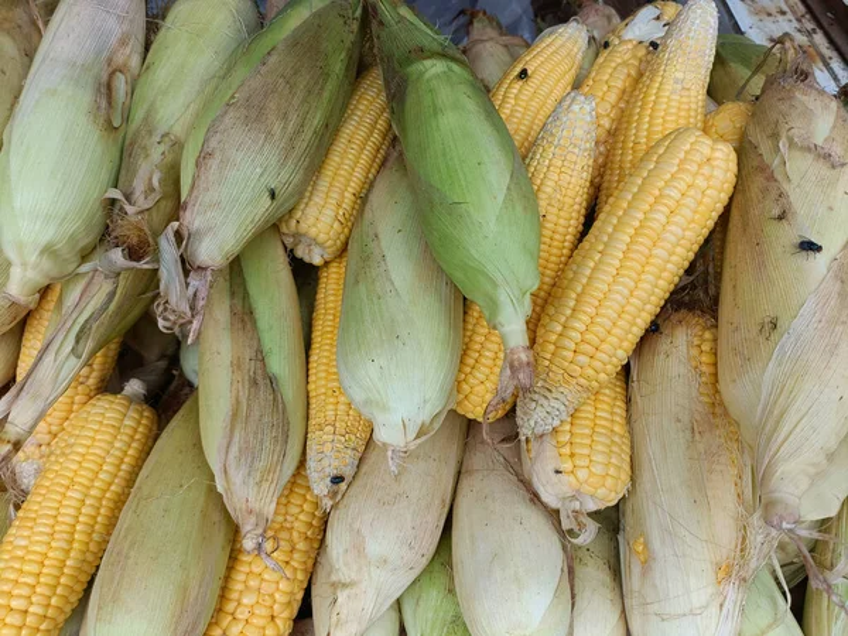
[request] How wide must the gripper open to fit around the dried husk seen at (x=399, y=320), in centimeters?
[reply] 6.7 cm.
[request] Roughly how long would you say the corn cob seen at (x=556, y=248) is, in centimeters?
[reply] 20.8 cm.
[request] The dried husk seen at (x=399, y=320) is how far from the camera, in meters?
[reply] 0.481 m.
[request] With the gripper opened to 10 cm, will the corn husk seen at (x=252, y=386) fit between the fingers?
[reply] Yes.
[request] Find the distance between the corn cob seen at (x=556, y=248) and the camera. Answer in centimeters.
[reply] 53.7 cm.
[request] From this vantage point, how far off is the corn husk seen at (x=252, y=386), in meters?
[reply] 0.501 m.
